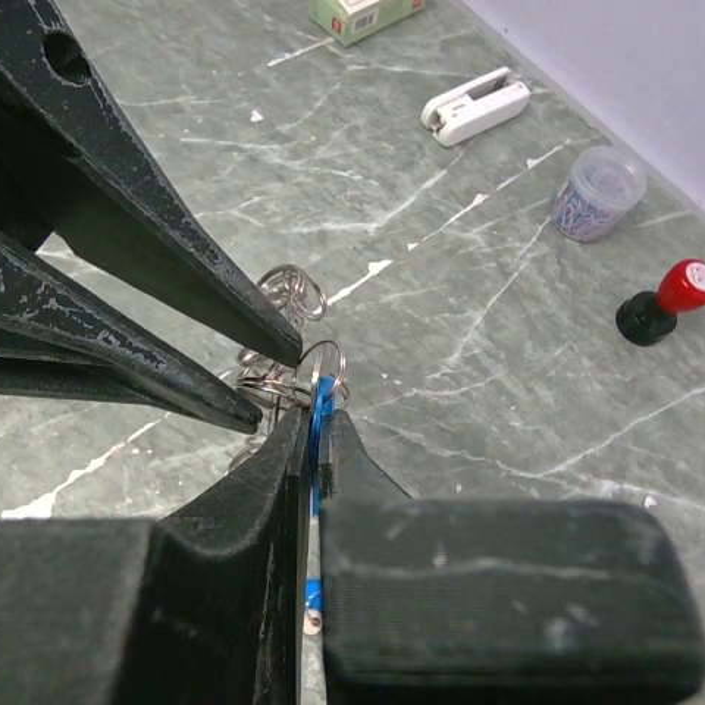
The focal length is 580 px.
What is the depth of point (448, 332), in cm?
44.2
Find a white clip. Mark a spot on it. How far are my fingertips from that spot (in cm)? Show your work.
Where the fingertips would meet: pixel (330, 413), depth ≈ 14.9 cm
White clip: pixel (486, 102), depth ≈ 51.2 cm
Forward = object depth - fingertip depth = 51.2 - 14.9 = 36.3 cm
Right of the fingertips ≈ 13.1 cm
Down from the fingertips ≈ -23.6 cm
Straight-line distance = sqrt(forward^2 + right^2 + down^2) = sqrt(36.3^2 + 13.1^2 + (-23.6)^2) = 45.2 cm
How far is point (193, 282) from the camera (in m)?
0.134
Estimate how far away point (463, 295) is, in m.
0.458
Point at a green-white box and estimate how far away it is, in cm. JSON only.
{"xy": [347, 22], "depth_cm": 53.4}
